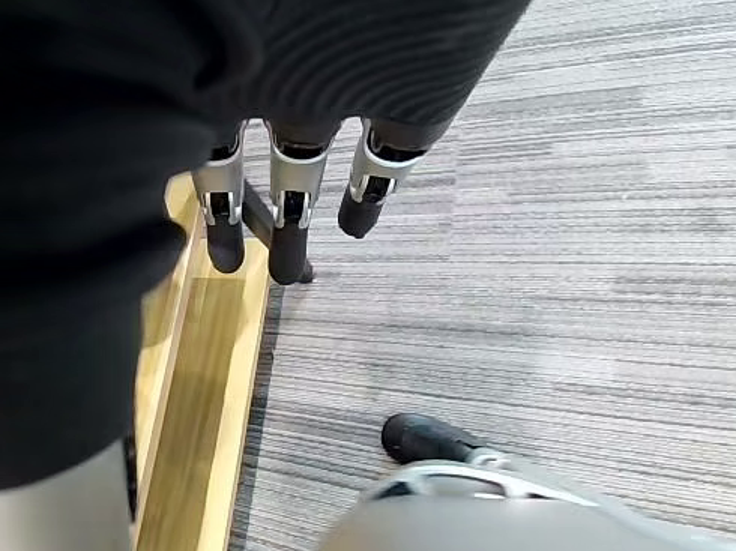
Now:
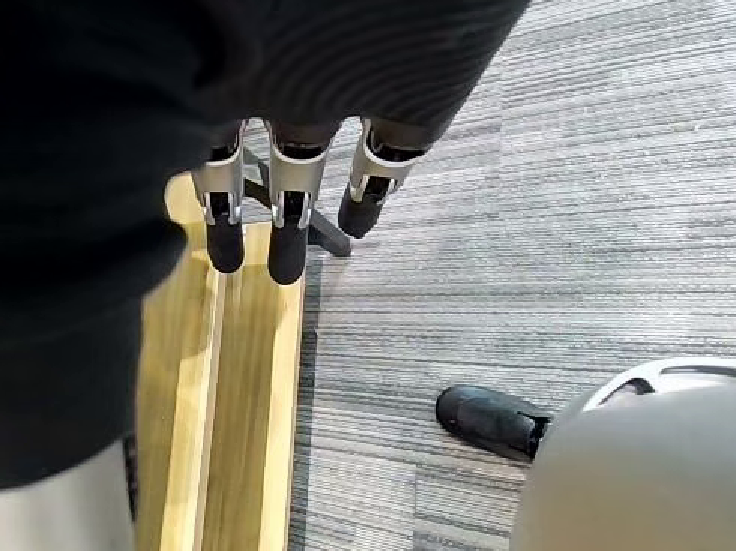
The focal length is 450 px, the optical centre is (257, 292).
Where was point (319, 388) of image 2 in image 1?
[270, 408]
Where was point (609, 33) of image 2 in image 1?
[552, 111]
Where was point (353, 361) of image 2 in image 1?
[306, 383]
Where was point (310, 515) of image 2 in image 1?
[249, 540]
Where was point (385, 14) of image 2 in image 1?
on the gripper
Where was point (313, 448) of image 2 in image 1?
[259, 469]
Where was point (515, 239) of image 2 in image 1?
[463, 281]
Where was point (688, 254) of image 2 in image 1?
[614, 306]
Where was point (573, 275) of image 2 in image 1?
[512, 317]
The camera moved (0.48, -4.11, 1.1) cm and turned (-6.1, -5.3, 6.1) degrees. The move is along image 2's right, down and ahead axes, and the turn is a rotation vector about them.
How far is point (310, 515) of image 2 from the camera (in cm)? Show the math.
Same point in image 1: (249, 540)
Lens distortion: small
Corrected for the turn = (249, 540) rotated by (6.1, 5.3, -6.1) degrees = (313, 479)
Shift in y = 479 - 515 = -36 px
Pixels from centre = 479 - 292 = 187 px
Depth = (focal length * move down - pixels from centre * move ahead) / shift = (450 * (-4.11) - 187 * 1.1) / (-36) = (-1849.5 - 205.7) / (-36) = -2055.2 / (-36) = 57.1 cm
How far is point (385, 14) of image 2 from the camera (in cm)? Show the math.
Same point in image 1: it moves with the camera, so can't triangulate
Estimated depth: about 5.3 cm
